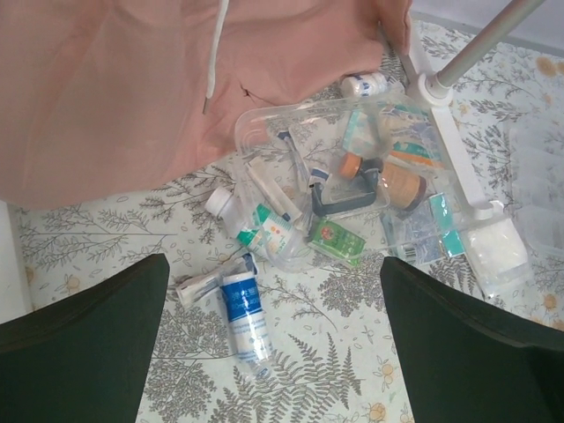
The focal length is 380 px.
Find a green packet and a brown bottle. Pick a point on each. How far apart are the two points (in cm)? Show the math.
Green packet: at (335, 241), depth ≈ 41.3 cm
Brown bottle: at (404, 185), depth ≈ 42.9 cm
Offset in the image plane ≈ 10.3 cm
Depth offset = 42.9 − 41.3 = 1.6 cm
Total distance = √(offset in the image plane² + depth offset²) = √(10.3² + 1.6²) = 10.4 cm
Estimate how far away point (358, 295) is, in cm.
42.3
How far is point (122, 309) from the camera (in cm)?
10.6
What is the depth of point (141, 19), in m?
0.171
